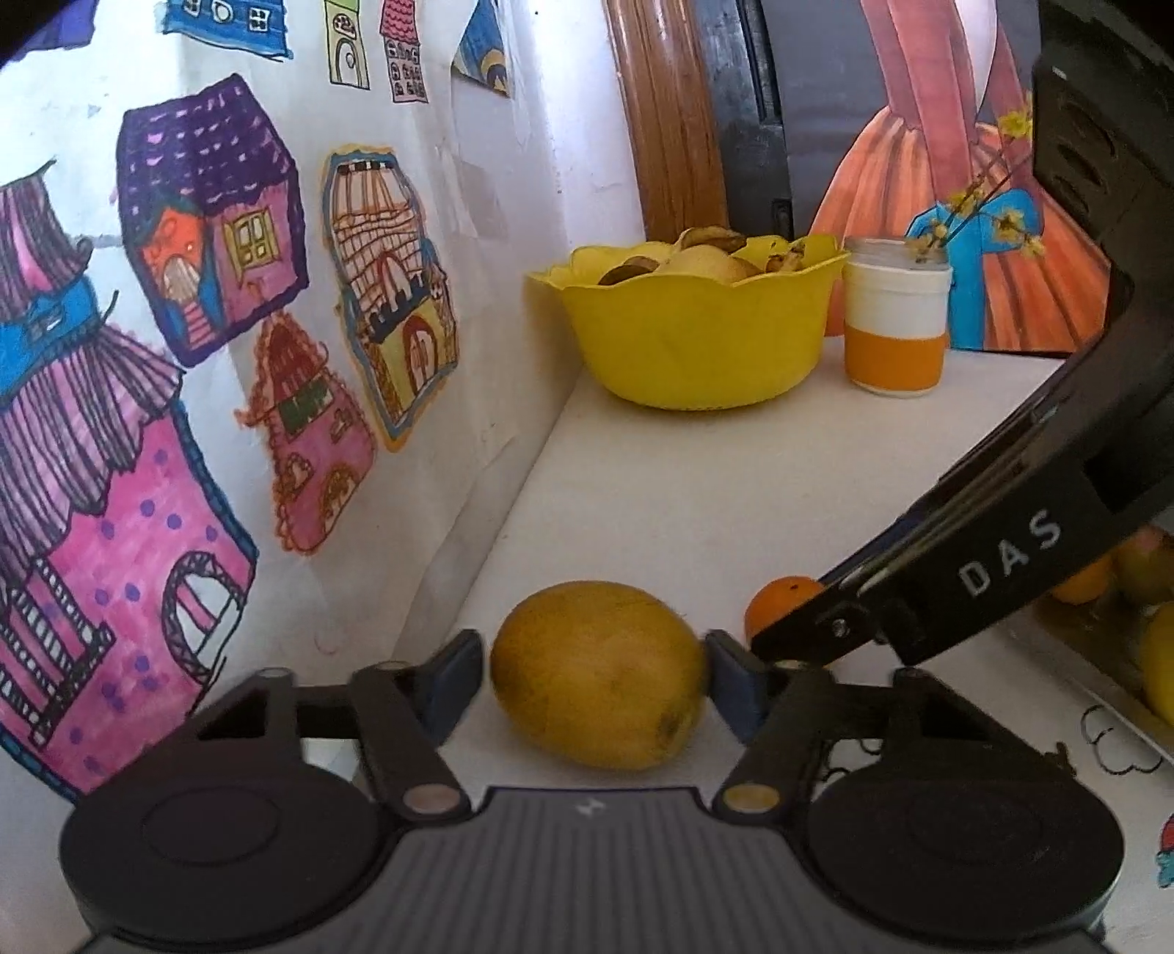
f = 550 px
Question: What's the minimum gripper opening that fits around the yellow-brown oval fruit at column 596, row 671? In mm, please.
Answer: 58

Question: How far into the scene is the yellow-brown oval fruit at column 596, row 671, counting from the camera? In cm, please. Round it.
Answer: 13

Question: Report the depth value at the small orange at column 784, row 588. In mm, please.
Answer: 167

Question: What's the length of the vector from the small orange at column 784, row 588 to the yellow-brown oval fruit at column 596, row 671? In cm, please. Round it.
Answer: 7

